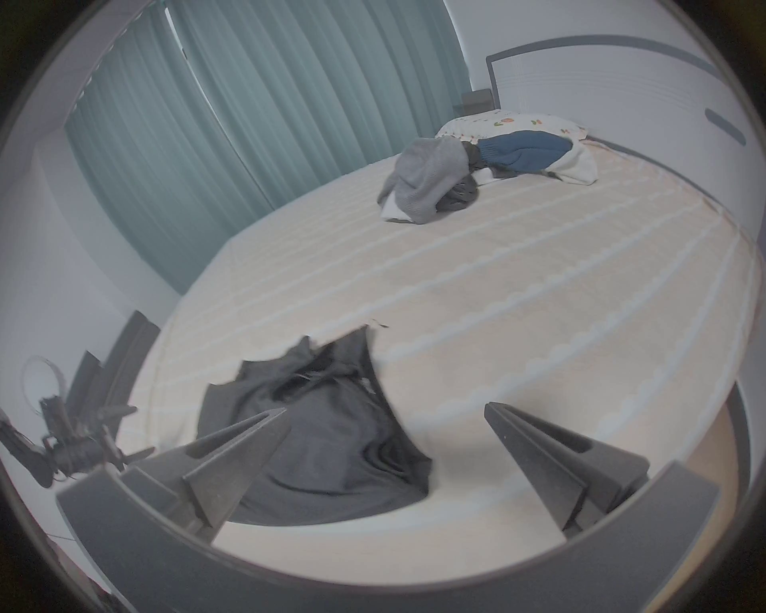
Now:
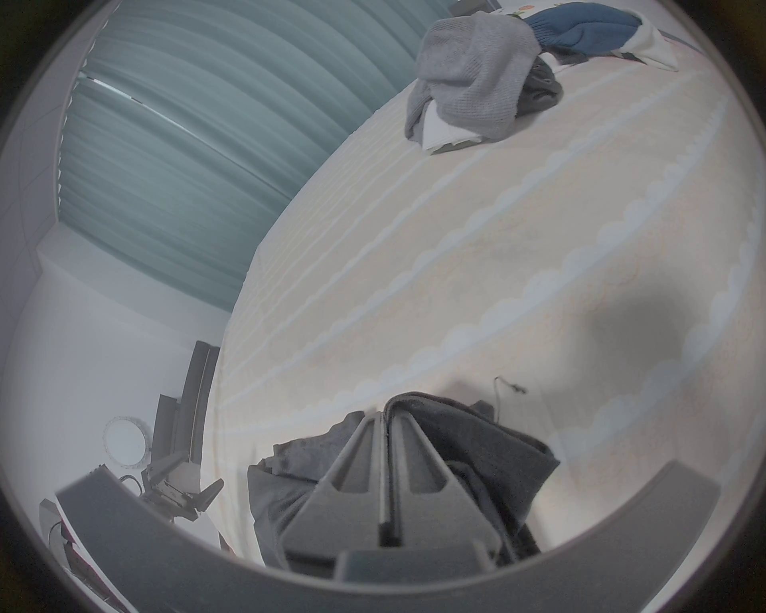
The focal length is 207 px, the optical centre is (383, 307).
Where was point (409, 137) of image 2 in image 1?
[379, 202]
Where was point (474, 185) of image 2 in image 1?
[396, 245]
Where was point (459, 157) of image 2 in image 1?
[398, 227]
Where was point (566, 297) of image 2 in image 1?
[411, 297]
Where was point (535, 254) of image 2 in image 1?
[406, 280]
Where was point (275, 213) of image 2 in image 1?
[253, 214]
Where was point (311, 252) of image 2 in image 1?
[289, 257]
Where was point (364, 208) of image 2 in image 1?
[335, 240]
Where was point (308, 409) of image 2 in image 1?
[269, 347]
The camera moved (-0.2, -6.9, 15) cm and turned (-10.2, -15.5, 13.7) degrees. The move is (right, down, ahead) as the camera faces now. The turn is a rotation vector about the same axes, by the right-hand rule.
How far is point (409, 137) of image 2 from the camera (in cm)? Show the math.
Same point in image 1: (379, 202)
Lens distortion: too large to triangulate
Depth ≈ 29.3 cm
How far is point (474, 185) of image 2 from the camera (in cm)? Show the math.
Same point in image 1: (396, 245)
Lens distortion: too large to triangulate
Depth ≈ 16.2 cm
